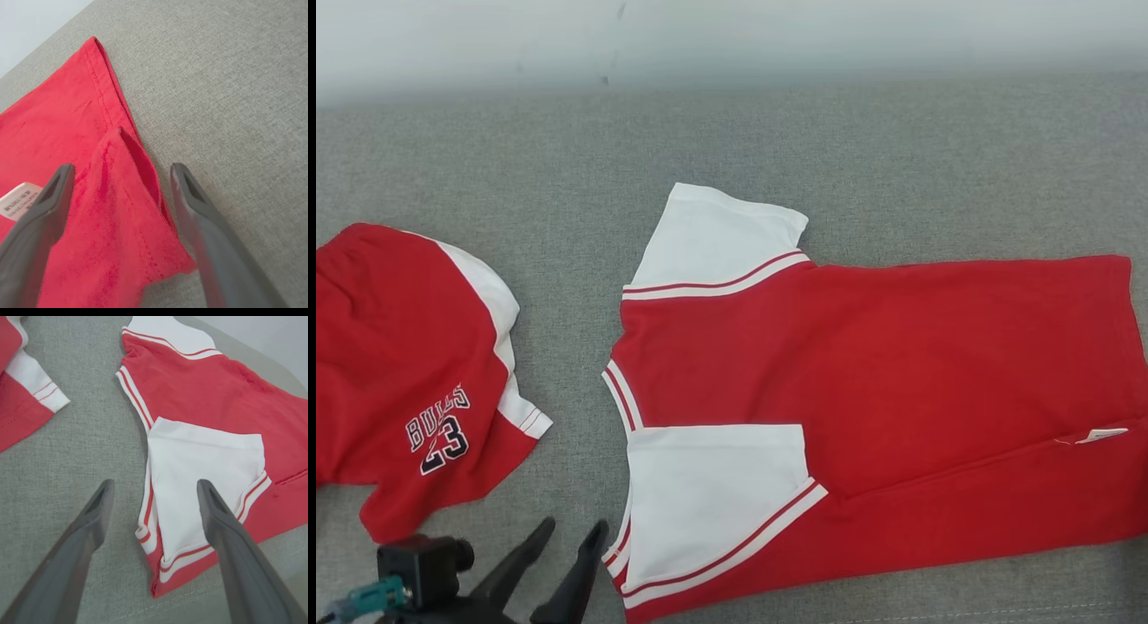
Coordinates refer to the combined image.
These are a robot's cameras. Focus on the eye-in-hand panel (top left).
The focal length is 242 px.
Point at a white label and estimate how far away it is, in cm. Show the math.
Pixel: (17, 199)
Opposite edges: (1, 215), (32, 184)
Size in the image = √((32 - 1)² + (215 - 184)²) = 44 px
Real size ≈ 2.4 cm
Depth = focal length × real size / size in the image = 242 × 2.4 / 44 = 13.2 cm
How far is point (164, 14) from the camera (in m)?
0.215
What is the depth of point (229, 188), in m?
0.115
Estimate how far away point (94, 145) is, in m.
0.180
